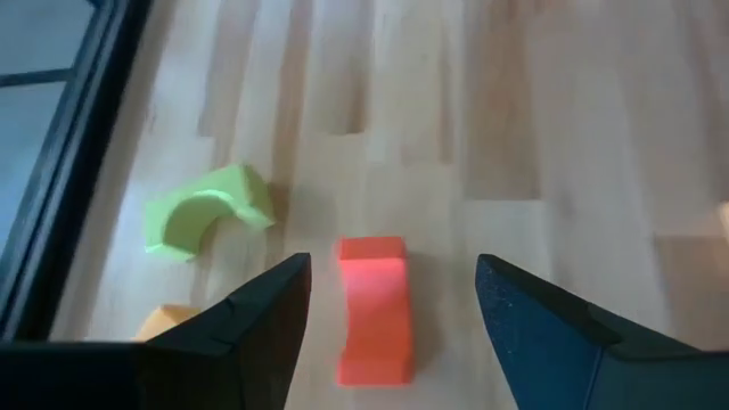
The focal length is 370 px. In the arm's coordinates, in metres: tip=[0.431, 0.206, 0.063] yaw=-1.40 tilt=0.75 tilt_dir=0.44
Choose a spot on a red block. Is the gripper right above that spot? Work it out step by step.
Red block: at (374, 310)
Going straight down, the gripper lands at: (425, 302)
Error right in the picture ≈ -0.022 m
Error up in the picture ≈ -0.004 m
Picture right, in the arm's axes = (cos(yaw), sin(yaw)) = (cos(-1.40), sin(-1.40)) = (0.170, -0.985)
Picture up, in the arm's axes = (-sin(yaw), cos(yaw)) = (0.985, 0.170)
Move = error right * picture right + error up * picture up = -0.022 * (0.170, -0.985) + (-0.004) * (0.985, 0.170) = (-0.008, 0.021) m
New position = tip + move = (0.431, 0.206) + (-0.008, 0.021) = (0.423, 0.227) m
Distance to move = sqrt((-0.008)^2 + 0.021^2) = 0.022 m
Lined up (within 0.02 m)? 0.022 >= 0.02, so no
